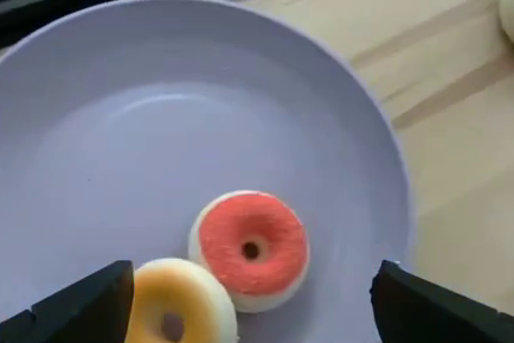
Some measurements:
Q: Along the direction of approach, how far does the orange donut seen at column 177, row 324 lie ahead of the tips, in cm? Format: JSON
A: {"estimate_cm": 2.4}
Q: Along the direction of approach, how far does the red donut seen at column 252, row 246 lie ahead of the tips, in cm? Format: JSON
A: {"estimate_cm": 4.3}
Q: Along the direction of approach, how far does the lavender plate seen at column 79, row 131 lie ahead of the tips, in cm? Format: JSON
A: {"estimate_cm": 8.9}
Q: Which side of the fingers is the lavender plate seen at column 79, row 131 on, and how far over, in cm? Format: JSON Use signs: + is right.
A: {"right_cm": -7.9}
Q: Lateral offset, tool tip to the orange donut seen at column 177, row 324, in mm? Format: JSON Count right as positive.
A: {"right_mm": -27}
